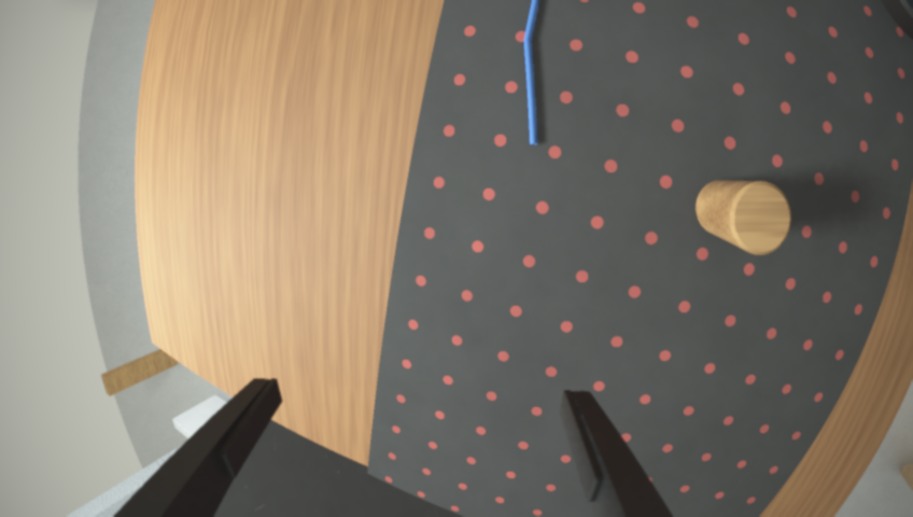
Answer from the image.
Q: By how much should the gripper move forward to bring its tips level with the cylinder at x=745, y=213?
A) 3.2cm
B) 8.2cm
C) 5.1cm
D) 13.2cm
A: C)
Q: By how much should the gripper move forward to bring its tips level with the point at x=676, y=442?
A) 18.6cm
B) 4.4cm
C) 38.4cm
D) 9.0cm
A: D)
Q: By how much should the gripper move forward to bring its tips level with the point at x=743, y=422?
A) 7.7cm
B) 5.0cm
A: A)
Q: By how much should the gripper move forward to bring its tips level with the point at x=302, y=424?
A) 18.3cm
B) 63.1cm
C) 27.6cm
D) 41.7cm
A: A)
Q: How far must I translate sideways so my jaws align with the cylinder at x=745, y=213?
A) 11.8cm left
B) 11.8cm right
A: B)
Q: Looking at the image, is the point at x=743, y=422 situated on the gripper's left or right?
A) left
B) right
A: B)
